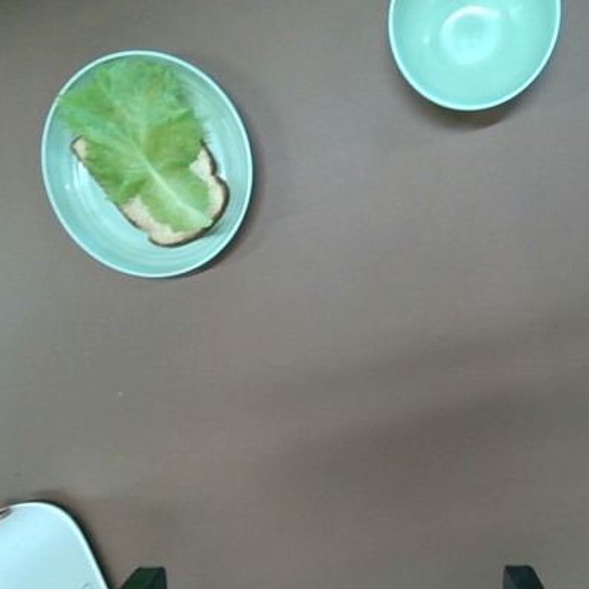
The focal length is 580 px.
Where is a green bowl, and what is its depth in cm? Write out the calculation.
Pixel: (468, 55)
Edges: (393, 55), (549, 55)
Span in pixels = 549 - 393 = 156 px
Real span ~ 12.5 cm
Depth = focal length * real span / span in pixels = 580 * 12.5 / 156 = 46.5 cm
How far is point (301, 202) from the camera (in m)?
0.548
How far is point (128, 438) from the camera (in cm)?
61.8
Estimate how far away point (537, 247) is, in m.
0.540
